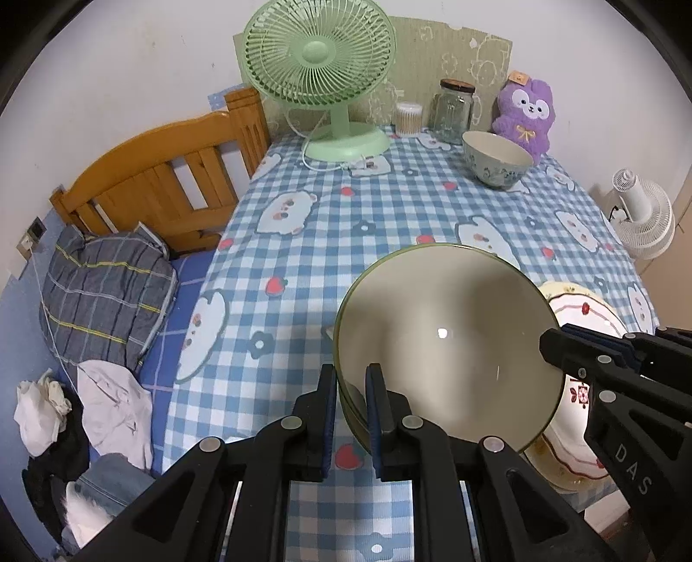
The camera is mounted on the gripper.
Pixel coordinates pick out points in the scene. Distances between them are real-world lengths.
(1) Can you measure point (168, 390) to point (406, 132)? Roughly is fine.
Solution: About 81 centimetres
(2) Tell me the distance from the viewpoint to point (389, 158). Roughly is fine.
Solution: About 42 centimetres
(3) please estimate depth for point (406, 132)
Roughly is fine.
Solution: About 46 centimetres
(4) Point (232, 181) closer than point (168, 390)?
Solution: Nope
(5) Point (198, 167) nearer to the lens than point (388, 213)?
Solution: Nope
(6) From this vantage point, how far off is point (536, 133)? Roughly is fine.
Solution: About 37 centimetres
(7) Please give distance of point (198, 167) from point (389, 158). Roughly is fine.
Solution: About 49 centimetres
